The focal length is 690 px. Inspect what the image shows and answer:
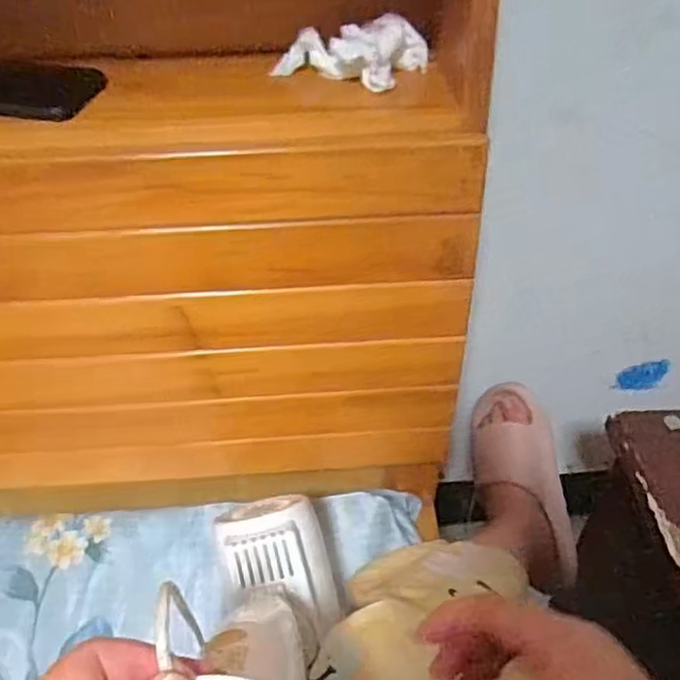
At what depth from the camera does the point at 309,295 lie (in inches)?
22.74

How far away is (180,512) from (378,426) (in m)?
0.236

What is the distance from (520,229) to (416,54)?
0.478 m

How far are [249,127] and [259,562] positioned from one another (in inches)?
13.70

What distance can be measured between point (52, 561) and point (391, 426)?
1.222 feet

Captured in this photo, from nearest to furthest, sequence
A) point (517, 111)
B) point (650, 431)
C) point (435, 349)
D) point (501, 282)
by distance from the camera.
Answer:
point (435, 349), point (650, 431), point (517, 111), point (501, 282)

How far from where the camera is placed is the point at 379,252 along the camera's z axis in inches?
21.87

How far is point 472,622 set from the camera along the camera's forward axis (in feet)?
1.036

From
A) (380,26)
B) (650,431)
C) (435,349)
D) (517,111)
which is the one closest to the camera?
(380,26)

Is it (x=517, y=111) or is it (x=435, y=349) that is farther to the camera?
(x=517, y=111)

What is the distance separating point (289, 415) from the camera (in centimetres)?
66.1

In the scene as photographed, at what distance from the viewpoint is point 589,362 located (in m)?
1.007

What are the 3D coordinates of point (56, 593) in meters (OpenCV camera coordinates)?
(-0.281, 0.251, 0.675)

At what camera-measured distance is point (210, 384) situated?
604 millimetres

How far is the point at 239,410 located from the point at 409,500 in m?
0.235

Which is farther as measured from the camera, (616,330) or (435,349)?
(616,330)

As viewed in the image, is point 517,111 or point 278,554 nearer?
point 278,554

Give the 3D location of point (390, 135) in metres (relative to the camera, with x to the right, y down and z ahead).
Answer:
(0.039, -0.157, 0.525)

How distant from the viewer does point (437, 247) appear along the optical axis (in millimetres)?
545

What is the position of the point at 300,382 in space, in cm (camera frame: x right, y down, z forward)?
(-3.7, 3.9, 62.9)

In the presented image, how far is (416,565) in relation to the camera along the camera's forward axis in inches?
24.84

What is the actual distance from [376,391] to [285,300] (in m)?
0.134

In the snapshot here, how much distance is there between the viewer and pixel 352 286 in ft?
1.880
